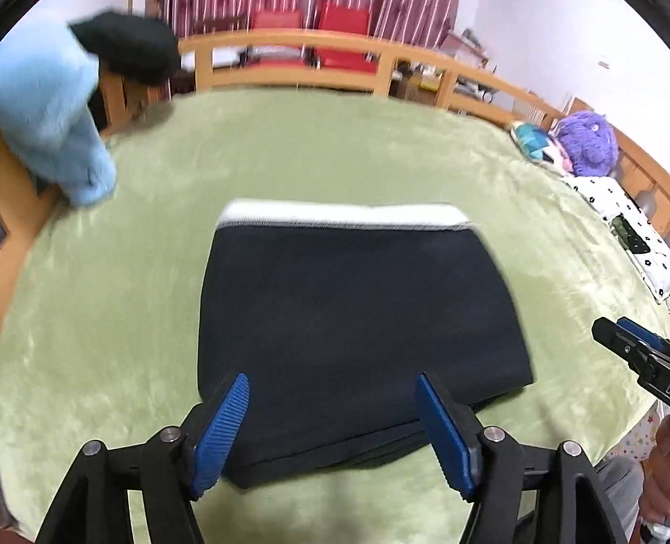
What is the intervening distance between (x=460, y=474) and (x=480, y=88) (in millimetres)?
2545

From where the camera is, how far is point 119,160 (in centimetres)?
54.1

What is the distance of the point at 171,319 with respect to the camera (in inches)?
11.45

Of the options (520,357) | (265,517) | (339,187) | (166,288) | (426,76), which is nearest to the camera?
(265,517)

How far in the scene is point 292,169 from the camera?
1.768 feet

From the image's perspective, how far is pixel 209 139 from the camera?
0.619 meters

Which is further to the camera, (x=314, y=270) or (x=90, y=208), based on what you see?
(x=90, y=208)

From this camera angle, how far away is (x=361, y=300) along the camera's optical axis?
0.283 m

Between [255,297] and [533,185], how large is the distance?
90.5cm

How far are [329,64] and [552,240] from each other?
63.43 inches

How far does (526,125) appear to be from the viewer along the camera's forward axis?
1001mm

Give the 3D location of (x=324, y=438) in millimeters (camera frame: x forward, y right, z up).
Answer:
(186, -8, -119)

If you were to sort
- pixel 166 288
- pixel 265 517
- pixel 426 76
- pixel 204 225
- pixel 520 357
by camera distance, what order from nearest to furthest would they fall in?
pixel 265 517 → pixel 520 357 → pixel 166 288 → pixel 204 225 → pixel 426 76

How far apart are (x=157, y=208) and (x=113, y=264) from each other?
134mm

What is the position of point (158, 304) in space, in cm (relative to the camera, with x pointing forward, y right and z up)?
(30.2, -20.9, -3.4)

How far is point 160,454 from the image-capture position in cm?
5.7

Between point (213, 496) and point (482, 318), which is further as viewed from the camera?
point (482, 318)

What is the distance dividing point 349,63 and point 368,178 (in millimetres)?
1489

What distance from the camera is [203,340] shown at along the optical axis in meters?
0.245

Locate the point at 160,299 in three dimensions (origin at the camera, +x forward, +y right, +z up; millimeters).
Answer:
(306, -209, -29)

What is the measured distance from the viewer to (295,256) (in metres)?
0.303

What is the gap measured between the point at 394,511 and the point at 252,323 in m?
0.217

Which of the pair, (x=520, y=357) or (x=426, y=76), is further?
(x=426, y=76)
